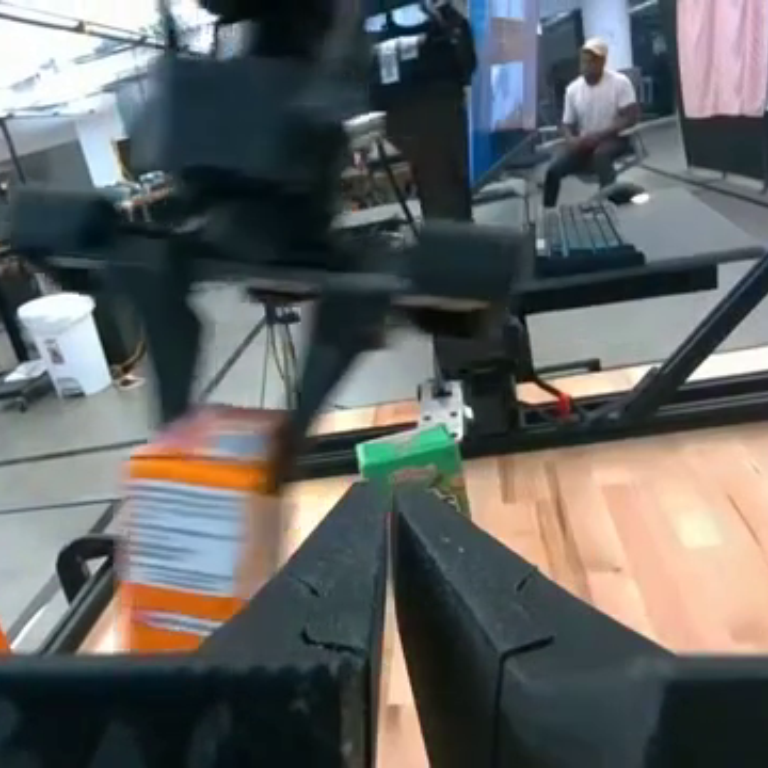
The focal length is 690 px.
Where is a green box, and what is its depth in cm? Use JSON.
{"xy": [410, 457], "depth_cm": 51.2}
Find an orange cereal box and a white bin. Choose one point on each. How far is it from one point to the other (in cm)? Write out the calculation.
Orange cereal box: at (205, 519), depth ≈ 22.8 cm
White bin: at (54, 316), depth ≈ 408.9 cm
Gap in the image plane ≈ 163.1 cm
Depth gap = 408.9 - 22.8 = 386.1 cm
Total distance = √(gap in the image plane² + depth gap²) = √(163.1² + 386.1²) = 419.1 cm
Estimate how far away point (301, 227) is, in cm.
24.5
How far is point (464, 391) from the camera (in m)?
0.731
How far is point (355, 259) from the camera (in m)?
0.250
